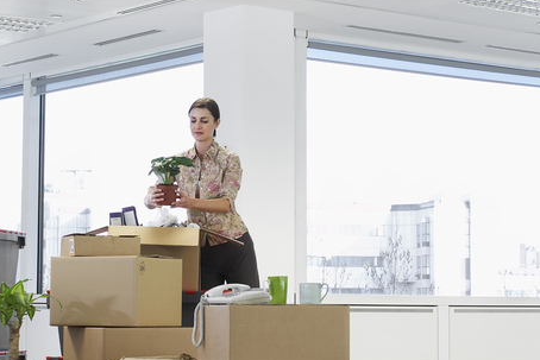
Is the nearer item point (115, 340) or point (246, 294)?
point (246, 294)

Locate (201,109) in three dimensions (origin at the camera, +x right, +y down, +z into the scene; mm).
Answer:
(-319, -327, 5561)

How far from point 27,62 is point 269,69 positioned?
299 centimetres

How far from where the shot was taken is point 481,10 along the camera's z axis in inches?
325

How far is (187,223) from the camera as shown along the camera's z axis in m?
5.64

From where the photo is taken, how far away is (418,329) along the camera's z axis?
9.18 meters

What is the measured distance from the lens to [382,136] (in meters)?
9.42

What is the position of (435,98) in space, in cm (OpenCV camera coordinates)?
(134, -66, 972)

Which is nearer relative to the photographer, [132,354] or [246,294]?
[246,294]

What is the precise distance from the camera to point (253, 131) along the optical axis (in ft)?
26.1

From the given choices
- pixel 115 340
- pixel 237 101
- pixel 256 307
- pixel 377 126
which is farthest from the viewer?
pixel 377 126

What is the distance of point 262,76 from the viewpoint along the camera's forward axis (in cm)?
806

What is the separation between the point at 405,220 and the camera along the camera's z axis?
9.47 m

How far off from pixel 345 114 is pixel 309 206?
80 cm

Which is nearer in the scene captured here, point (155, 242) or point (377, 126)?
point (155, 242)

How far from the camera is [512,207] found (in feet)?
32.9

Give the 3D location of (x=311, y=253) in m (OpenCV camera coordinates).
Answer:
(0.30, 0.54, 8.90)

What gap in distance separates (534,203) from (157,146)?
321 cm

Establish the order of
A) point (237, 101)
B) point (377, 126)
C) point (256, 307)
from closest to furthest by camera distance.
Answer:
point (256, 307) < point (237, 101) < point (377, 126)

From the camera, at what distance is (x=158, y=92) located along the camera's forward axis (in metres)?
9.66

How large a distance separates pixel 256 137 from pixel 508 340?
304 cm

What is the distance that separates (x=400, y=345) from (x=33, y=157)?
152 inches

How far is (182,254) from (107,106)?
4.82 m
